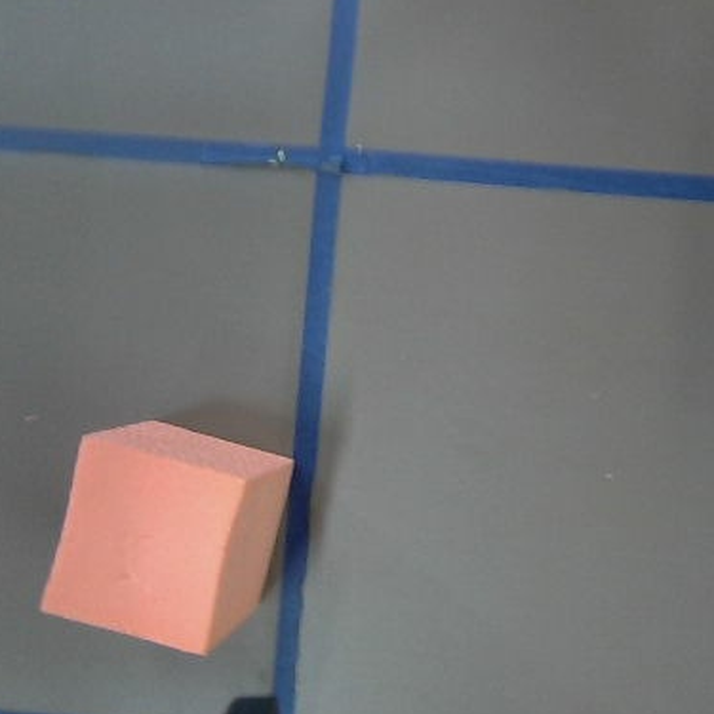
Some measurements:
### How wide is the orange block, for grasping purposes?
0.079 m

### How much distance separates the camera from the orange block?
0.293 m

